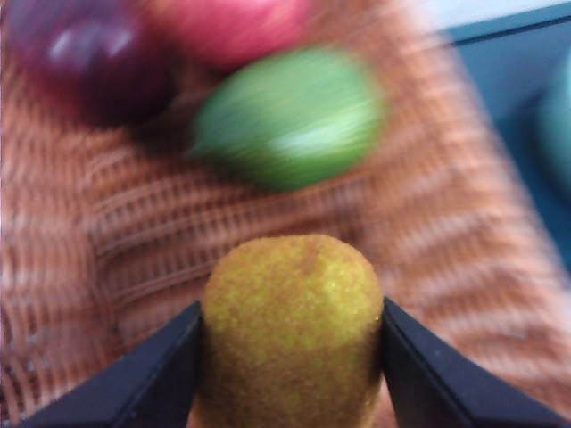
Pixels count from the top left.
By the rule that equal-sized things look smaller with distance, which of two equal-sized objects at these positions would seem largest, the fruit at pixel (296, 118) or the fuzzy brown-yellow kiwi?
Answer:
The fuzzy brown-yellow kiwi
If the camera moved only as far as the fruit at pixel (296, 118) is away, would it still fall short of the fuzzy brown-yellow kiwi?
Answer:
No
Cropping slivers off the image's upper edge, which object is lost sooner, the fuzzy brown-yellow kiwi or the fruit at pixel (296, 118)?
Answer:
The fruit
